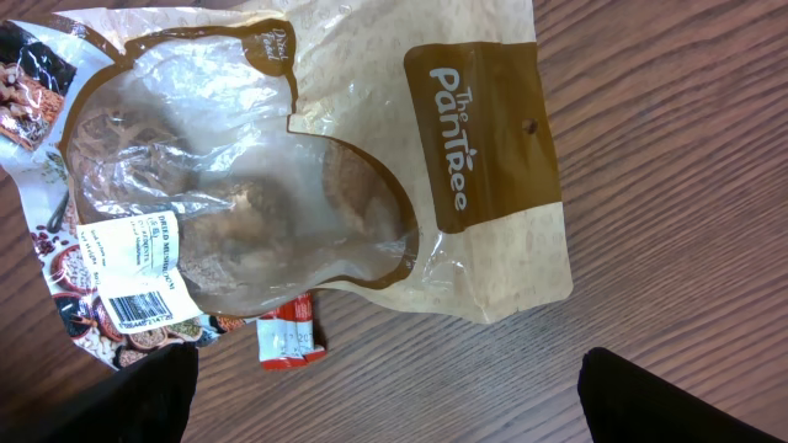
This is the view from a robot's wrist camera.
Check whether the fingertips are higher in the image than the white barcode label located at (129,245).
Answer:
no
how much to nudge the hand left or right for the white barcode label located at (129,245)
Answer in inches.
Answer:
left by 4.1
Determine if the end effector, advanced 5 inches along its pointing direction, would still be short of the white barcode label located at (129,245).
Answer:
no
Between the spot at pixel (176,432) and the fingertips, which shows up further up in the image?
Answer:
the fingertips
